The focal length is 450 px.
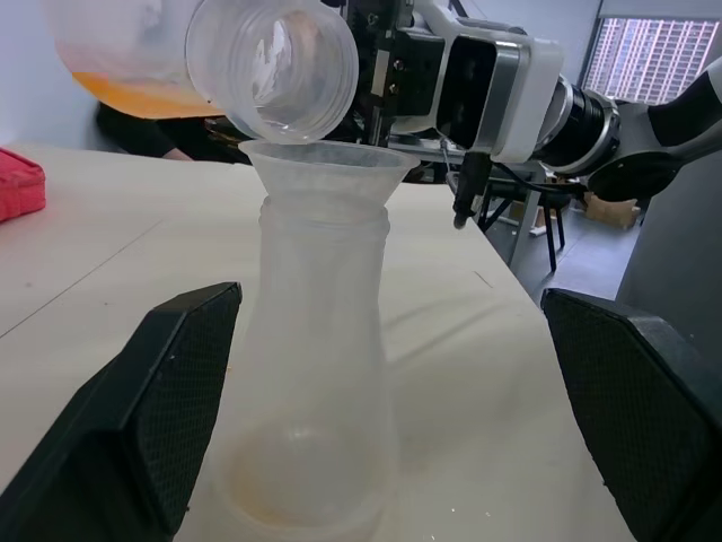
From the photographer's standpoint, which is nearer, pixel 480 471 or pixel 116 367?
pixel 116 367

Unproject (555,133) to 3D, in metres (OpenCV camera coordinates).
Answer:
(0.129, -0.094, 0.292)

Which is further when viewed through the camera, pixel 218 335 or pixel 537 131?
pixel 537 131

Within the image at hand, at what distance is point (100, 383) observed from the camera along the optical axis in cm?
6.2

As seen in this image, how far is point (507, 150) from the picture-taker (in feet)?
0.579

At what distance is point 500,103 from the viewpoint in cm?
16.8

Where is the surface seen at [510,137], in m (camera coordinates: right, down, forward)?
(0.059, -0.054, 0.173)

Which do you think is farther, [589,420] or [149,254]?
[149,254]

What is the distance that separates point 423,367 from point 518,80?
0.177m

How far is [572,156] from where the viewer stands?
311 millimetres

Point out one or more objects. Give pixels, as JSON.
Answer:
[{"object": "clear bottle", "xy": [322, 372]}, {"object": "whitish funnel", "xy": [326, 169]}]

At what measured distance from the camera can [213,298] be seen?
0.086m

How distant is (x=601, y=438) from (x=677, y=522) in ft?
0.055

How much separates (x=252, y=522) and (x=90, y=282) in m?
0.251

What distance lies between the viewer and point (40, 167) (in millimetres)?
457

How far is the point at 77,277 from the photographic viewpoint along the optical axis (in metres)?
0.341

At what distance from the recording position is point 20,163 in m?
0.452
